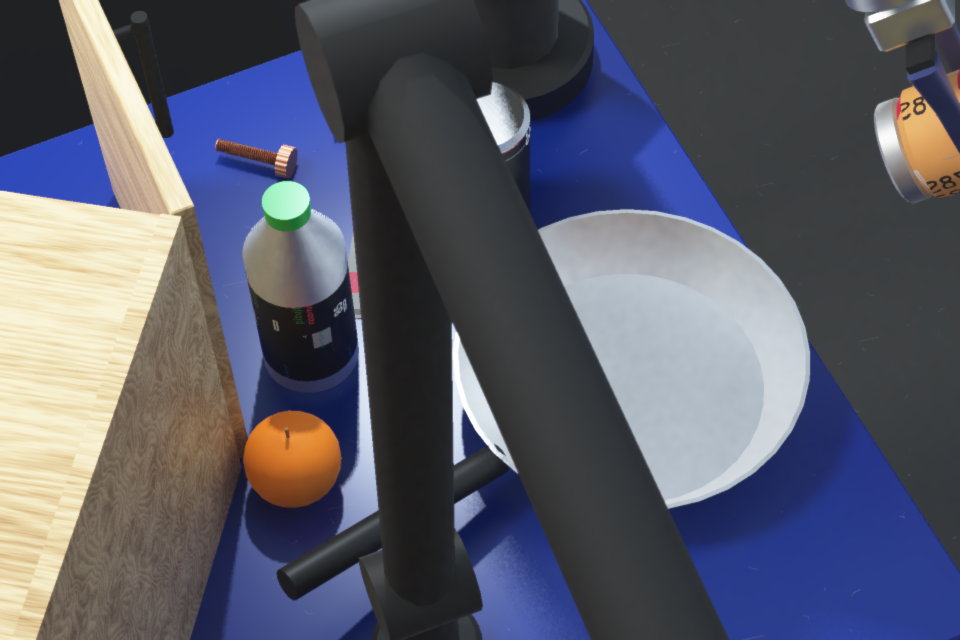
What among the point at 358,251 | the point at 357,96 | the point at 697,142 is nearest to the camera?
the point at 357,96

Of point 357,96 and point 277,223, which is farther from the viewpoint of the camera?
point 277,223

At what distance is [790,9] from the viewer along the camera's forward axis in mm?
2812

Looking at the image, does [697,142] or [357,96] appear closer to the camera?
[357,96]

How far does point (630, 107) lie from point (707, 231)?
16.1 cm

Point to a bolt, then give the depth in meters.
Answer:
(278,159), 1.513 meters

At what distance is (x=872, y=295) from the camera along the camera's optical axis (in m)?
2.55

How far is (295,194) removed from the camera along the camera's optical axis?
1.30m

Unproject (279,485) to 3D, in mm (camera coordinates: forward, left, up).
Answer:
(1338, 130, -107)

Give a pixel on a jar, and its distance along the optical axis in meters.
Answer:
(917,146), 1.277 meters

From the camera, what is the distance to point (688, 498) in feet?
4.38

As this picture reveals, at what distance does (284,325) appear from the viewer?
135.9 cm

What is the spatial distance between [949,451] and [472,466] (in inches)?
48.27

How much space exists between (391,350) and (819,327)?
5.472 feet

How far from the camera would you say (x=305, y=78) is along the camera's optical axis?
62.35 inches

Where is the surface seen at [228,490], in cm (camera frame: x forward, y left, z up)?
(137.0, 16.7, -11.3)

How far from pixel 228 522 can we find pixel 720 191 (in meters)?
1.39

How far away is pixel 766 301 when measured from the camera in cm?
142.5

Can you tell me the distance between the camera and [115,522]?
3.680 feet
